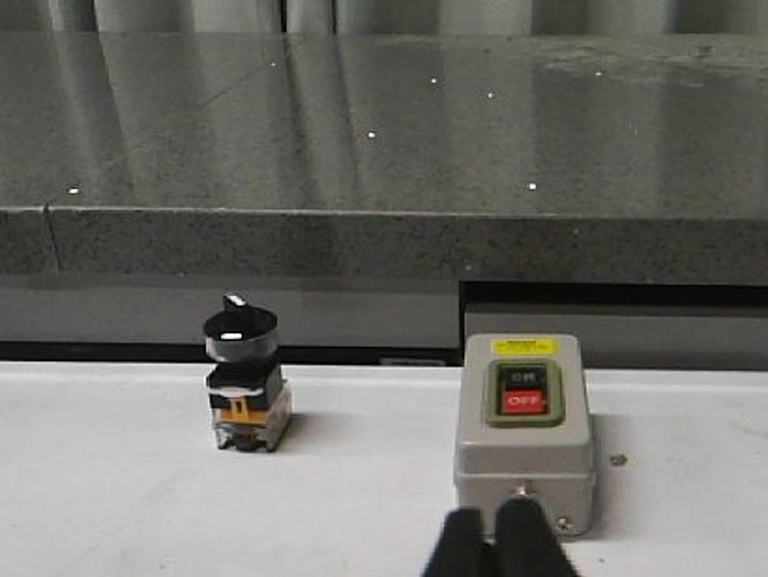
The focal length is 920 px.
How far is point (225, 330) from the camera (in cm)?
43.5
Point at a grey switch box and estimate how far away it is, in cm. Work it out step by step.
Location: (525, 439)
Edge pixels: (457, 434), (592, 434)
Size in pixels = 592 − 457 = 135 px
Physical size ≈ 5.6 cm
Depth = focal length × physical size / size in pixels = 920 × 5.6 / 135 = 38.2 cm
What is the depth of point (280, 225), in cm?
49.6
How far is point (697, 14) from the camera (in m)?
1.093
